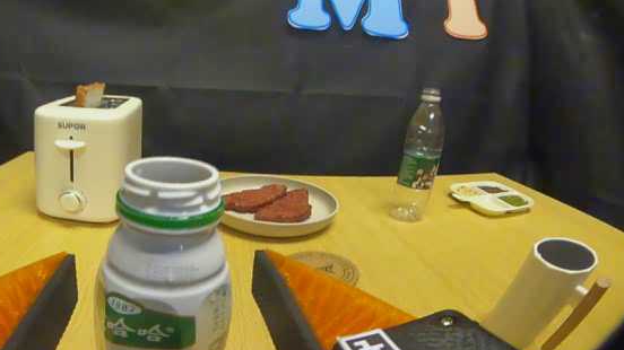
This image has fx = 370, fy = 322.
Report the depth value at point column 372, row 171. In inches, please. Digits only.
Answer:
38.3
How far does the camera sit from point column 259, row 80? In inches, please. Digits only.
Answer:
31.2
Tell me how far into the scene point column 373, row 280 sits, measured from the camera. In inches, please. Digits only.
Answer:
15.9
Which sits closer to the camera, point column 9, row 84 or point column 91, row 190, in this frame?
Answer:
point column 91, row 190
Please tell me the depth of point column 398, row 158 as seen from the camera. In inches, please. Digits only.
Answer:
39.2
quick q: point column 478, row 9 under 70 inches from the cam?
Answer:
Yes.
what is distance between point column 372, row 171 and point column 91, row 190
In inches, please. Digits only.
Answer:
28.6
